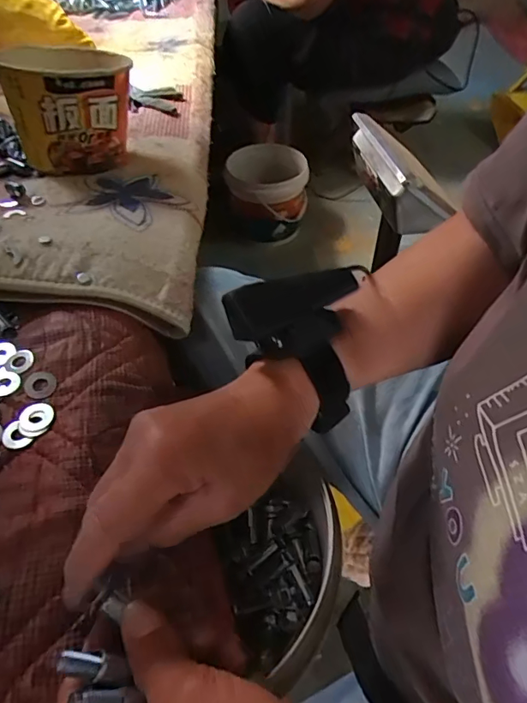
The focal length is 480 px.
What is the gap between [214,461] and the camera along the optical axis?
22.8cm

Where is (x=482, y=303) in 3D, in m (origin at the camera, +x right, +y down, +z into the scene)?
(0.136, -0.030, 0.303)

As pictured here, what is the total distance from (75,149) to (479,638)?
1.797ft

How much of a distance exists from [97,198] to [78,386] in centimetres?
24.0

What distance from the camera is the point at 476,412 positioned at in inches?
8.75

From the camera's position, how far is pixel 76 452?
12.08 inches

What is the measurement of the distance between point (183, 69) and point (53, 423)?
0.713 metres

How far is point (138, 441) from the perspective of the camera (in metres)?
0.225

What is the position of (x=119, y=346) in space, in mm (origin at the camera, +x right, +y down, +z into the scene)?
(-113, -4, 377)

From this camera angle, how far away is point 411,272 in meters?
0.302

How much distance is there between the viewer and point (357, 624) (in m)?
0.379

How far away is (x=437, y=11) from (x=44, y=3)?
100.2 cm

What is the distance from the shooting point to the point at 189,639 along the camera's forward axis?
22.5cm

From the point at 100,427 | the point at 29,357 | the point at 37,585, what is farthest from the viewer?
the point at 29,357

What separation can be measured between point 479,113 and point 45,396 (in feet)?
6.011

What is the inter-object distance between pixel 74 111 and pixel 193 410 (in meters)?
0.404

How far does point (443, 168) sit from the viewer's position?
171.9cm

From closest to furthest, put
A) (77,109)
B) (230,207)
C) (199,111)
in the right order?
(77,109) < (199,111) < (230,207)

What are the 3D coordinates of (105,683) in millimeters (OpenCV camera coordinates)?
(-67, 141, 210)

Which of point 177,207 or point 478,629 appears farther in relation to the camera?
point 177,207

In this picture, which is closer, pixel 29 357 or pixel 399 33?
pixel 29 357

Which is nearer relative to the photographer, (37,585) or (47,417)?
(37,585)

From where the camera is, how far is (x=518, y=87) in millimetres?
1784
